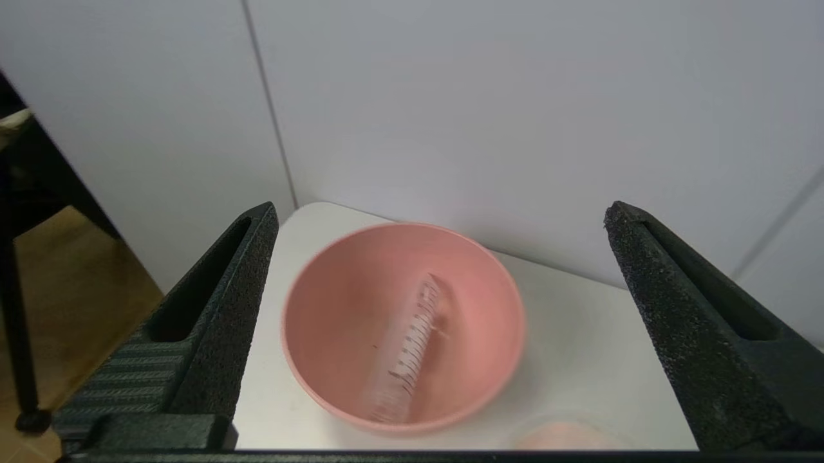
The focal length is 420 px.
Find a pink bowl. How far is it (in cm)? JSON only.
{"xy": [353, 285], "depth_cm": 32.0}
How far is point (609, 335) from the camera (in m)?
0.331
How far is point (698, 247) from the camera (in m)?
0.312
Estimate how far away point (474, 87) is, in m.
0.294
